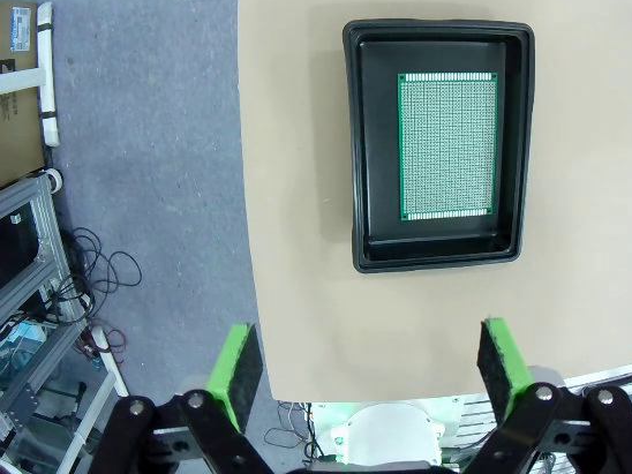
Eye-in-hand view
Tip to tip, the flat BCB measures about 12 centimeters.
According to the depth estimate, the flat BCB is 32 centimeters from the camera.
